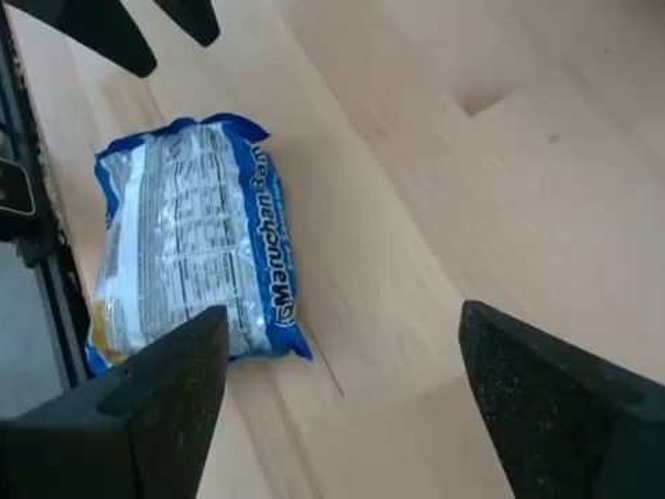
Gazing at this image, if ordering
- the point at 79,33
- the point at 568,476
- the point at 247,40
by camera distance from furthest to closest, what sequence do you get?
the point at 247,40, the point at 79,33, the point at 568,476

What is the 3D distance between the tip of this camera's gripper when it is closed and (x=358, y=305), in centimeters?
11.1

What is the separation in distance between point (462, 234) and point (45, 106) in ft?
1.09

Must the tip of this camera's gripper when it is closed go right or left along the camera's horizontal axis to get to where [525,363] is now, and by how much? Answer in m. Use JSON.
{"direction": "right", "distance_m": 0.030}

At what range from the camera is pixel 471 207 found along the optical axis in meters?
0.21

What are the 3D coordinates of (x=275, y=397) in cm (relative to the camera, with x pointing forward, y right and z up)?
(22.5, -2.9, -7.4)

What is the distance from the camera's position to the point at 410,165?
0.23 metres

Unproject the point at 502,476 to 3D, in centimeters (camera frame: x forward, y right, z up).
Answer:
(18.5, 6.8, -9.2)

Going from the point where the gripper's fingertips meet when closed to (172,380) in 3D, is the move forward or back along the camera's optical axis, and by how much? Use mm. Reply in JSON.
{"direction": "back", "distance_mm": 43}

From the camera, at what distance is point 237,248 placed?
202 millimetres

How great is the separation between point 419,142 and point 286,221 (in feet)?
0.26

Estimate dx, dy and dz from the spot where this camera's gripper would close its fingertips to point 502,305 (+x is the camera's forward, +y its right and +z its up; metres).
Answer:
(0.089, 0.069, -0.006)

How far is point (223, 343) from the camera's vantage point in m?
0.10

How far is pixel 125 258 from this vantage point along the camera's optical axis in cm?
20.8

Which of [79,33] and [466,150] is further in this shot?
[466,150]

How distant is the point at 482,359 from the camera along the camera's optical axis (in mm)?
97

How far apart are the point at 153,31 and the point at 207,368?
31.2 cm

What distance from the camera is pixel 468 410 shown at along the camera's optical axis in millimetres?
194

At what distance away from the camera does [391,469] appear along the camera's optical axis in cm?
20.0

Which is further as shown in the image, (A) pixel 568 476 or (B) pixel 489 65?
(B) pixel 489 65

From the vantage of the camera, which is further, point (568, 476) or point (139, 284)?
point (139, 284)

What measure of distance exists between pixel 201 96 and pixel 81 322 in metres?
0.16

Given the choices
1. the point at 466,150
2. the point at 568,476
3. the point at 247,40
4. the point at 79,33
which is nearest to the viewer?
the point at 568,476

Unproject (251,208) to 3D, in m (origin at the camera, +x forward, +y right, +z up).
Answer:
(0.213, -0.039, 0.020)

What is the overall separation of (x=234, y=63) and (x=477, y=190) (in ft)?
0.56

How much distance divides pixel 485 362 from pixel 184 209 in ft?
0.52

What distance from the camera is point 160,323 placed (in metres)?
0.20
